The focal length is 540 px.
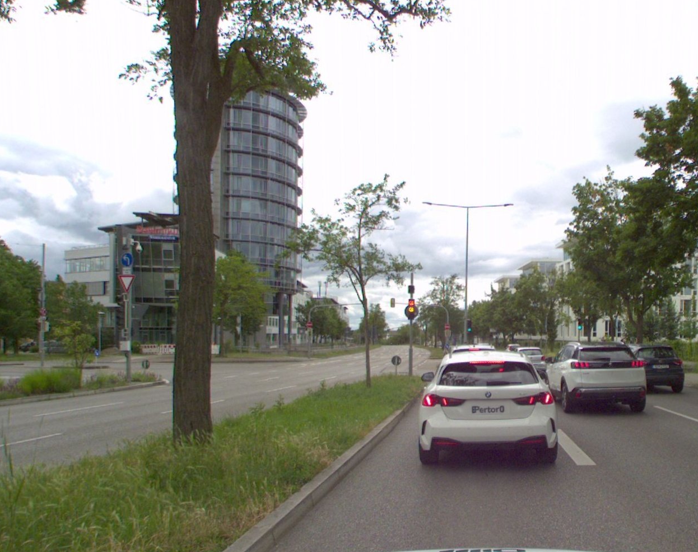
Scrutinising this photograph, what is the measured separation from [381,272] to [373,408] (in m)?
5.83

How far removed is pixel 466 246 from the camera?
3856 cm

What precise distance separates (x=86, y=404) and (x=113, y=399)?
1544 mm

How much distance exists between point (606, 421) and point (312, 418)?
5544 mm

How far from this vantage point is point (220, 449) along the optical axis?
6.15m

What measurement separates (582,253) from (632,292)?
3.62 metres

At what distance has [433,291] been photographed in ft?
259

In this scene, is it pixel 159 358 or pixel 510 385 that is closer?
pixel 510 385

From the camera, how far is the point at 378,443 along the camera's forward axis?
27.8ft

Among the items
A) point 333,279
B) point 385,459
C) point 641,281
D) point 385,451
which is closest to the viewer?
point 385,459

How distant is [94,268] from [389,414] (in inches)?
3421

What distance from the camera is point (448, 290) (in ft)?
249

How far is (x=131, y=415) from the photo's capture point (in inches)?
550

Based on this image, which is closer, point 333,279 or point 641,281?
point 333,279

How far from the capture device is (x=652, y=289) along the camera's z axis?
29.1 meters

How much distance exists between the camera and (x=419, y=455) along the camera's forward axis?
640 cm

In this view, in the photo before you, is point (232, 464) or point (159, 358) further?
point (159, 358)

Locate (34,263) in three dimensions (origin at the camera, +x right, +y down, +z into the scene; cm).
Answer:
(-3026, -69, 6393)

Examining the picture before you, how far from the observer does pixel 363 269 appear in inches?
660

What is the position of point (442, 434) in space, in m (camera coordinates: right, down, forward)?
(1.17, 1.93, 6.54)

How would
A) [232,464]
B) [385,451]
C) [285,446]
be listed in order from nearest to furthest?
1. [232,464]
2. [285,446]
3. [385,451]

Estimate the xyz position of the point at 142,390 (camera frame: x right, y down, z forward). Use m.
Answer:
(-7.66, 4.50, 23.09)

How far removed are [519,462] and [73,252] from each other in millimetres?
94303
